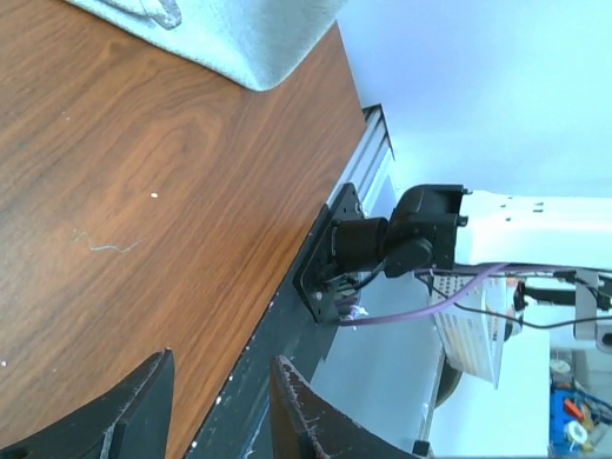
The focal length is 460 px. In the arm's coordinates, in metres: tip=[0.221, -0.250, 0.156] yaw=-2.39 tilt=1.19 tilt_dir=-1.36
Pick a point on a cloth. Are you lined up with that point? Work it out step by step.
Cloth: pixel (254, 41)
Going straight down, the gripper lands at: (0, 346)
Error right in the picture ≈ 0.192 m
Error up in the picture ≈ 0.257 m
Picture right, in the arm's axes = (cos(yaw), sin(yaw)) = (cos(-2.39), sin(-2.39)) = (-0.731, -0.683)
Picture up, in the arm's axes = (-sin(yaw), cos(yaw)) = (0.683, -0.731)
Move = error right × picture right + error up × picture up = 0.192 × (-0.731, -0.683) + 0.257 × (0.683, -0.731) = (0.035, -0.319) m
Target = tip + move = (0.221, -0.250) + (0.035, -0.319) = (0.256, -0.569) m
Distance to move = √(0.035² + (-0.319)²) = 0.321 m
Lined up (within 0.02 m)? 0.321 ≥ 0.02, so no
